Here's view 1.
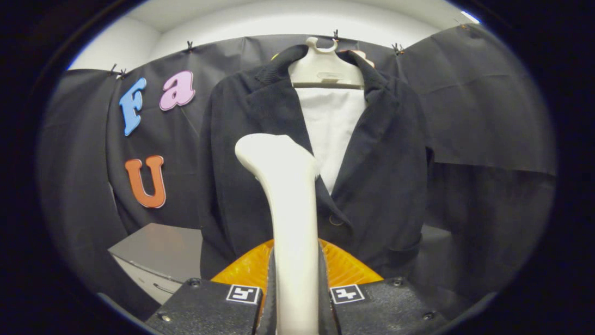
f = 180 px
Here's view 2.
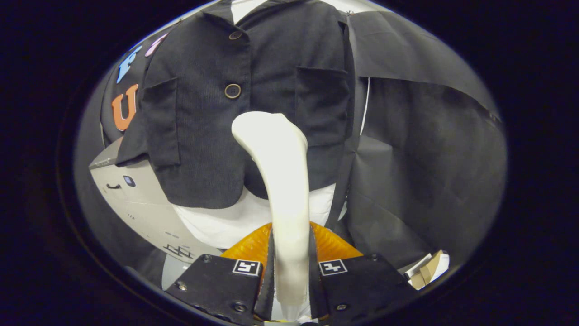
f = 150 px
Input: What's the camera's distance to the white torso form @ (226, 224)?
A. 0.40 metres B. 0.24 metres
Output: B
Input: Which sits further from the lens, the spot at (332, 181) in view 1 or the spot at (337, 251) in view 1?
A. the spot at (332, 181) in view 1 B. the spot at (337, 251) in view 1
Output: A
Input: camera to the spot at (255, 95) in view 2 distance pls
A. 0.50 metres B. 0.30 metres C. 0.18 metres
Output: C
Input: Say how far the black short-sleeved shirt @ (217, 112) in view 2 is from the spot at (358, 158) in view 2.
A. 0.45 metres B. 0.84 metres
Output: B
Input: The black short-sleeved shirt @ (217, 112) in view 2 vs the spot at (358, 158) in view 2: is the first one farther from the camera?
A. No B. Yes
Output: A
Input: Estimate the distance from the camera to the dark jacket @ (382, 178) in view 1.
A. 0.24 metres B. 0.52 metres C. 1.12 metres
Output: A
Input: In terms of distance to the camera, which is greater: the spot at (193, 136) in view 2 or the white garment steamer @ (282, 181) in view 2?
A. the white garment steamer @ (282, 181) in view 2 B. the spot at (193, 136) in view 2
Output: B
